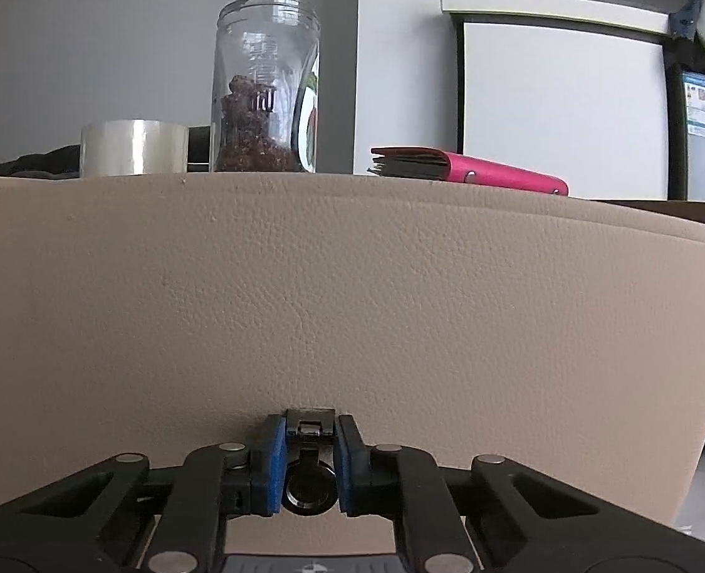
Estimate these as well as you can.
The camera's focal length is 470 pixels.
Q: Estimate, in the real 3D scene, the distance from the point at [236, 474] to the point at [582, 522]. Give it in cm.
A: 7.0 centimetres
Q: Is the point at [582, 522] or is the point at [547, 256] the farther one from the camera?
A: The point at [547, 256]
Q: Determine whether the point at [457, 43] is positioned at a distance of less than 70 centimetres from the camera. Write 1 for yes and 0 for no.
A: 0
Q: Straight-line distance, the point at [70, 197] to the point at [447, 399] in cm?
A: 15.5 centimetres
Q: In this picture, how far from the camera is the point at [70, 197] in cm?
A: 14.3 centimetres
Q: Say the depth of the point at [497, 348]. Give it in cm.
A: 16.3 centimetres
